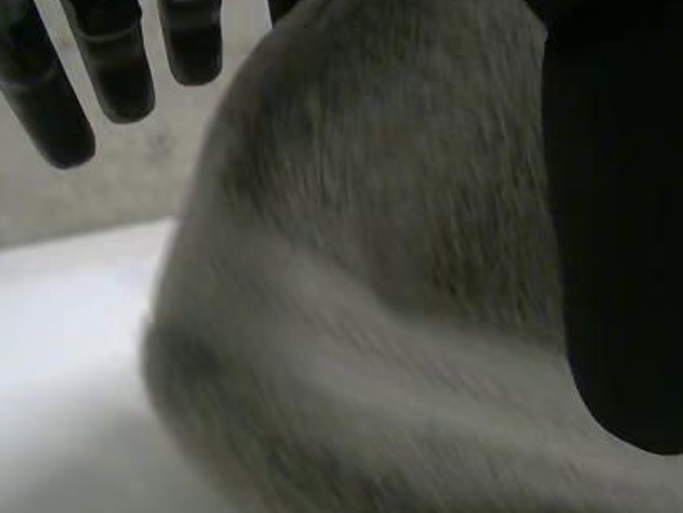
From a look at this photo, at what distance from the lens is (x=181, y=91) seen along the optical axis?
2.118ft

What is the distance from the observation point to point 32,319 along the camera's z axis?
14.69 inches

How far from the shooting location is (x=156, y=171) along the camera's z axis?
2.108ft

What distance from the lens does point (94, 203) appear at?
607 millimetres

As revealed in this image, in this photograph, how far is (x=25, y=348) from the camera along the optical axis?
1.122ft

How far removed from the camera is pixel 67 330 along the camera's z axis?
0.363 metres

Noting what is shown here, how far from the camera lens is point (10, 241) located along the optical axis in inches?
22.16

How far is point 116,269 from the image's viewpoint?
1.541 feet

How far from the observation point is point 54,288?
42.6 cm
